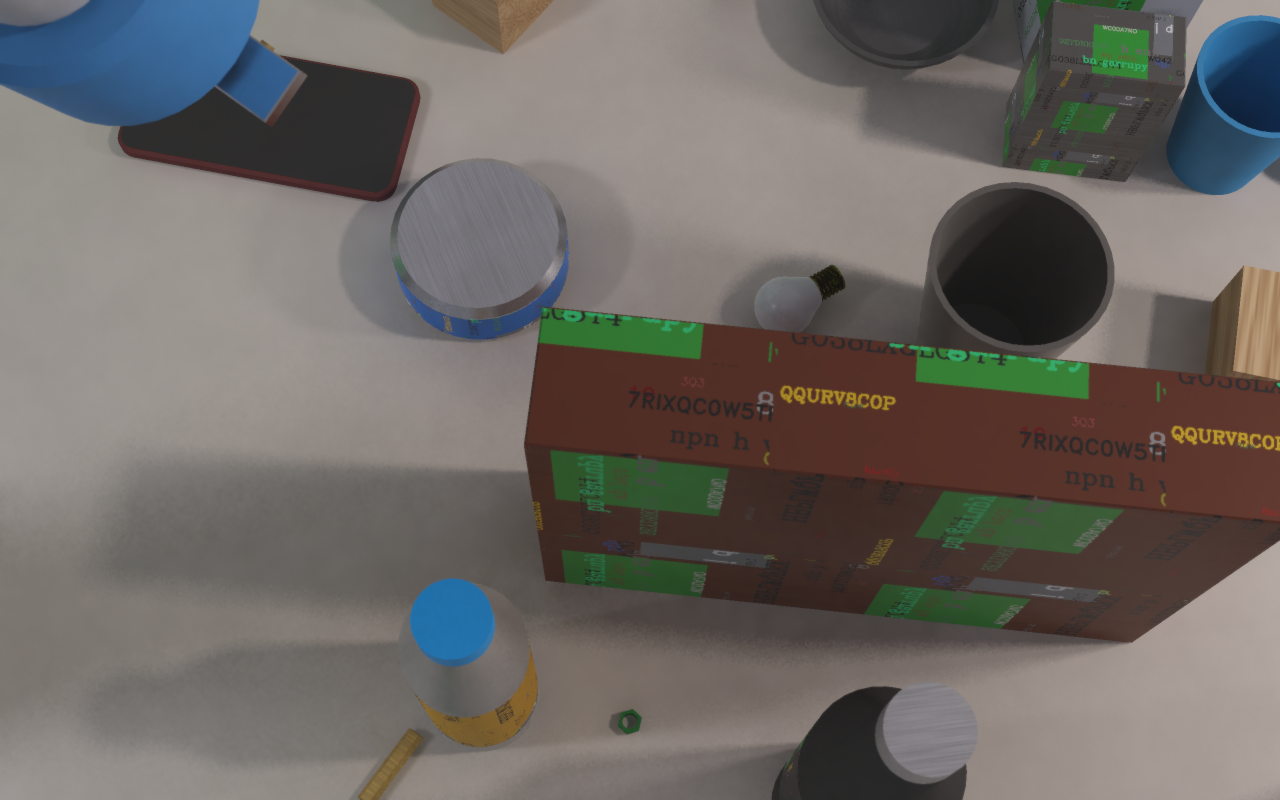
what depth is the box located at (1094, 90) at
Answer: ~777 mm
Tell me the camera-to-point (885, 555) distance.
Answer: ~676 mm
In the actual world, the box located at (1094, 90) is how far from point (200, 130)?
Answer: ~438 mm
